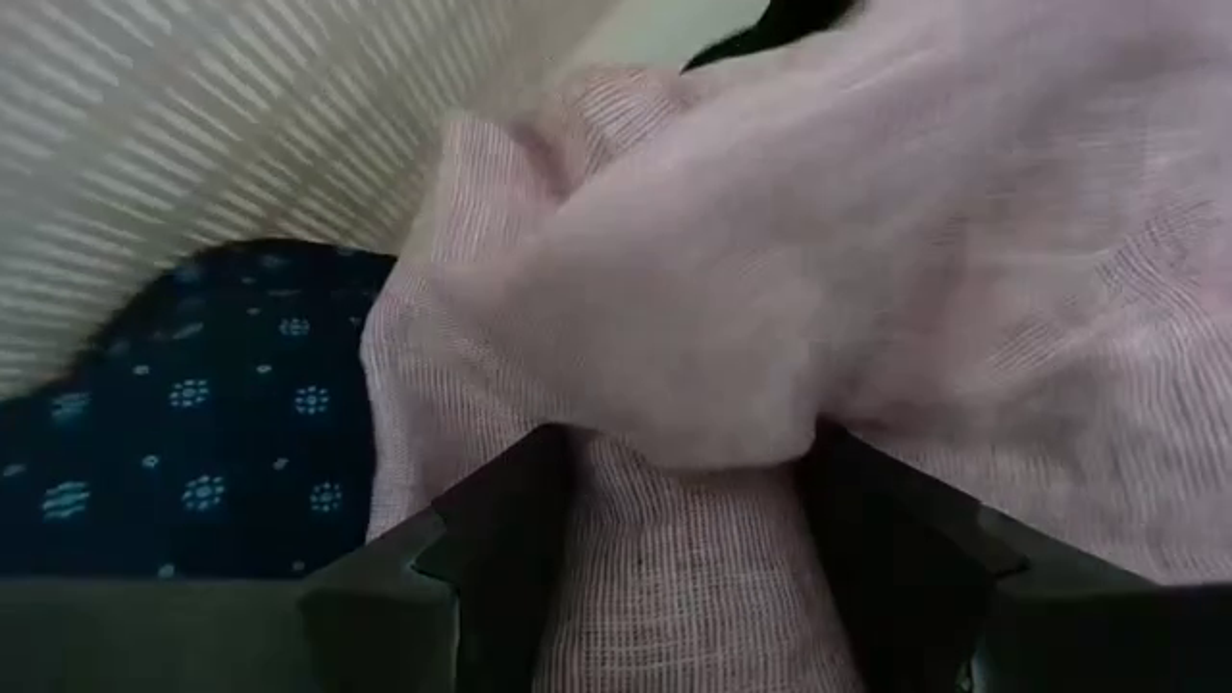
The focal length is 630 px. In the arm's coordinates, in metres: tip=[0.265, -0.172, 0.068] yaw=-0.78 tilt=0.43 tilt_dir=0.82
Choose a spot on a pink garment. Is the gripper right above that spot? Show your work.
Pink garment: at (655, 416)
Going straight down, the gripper lands at: (683, 456)
Offset right in the picture ≈ -0.006 m
Offset up in the picture ≈ 0.007 m
Picture right, in the arm's axes = (cos(yaw), sin(yaw)) = (cos(-0.78), sin(-0.78)) = (0.711, -0.703)
Picture up, in the arm's axes = (-sin(yaw), cos(yaw)) = (0.703, 0.711)
Move = offset right · picture right + offset up · picture up = -0.006 · (0.711, -0.703) + 0.007 · (0.703, 0.711) = (0.001, 0.009) m
Target = tip + move = (0.265, -0.172) + (0.001, 0.009) = (0.266, -0.163) m
Length of the move = √(0.001² + 0.009²) = 0.009 m
Lined up (within 0.02 m)? 0.009 < 0.02, so yes
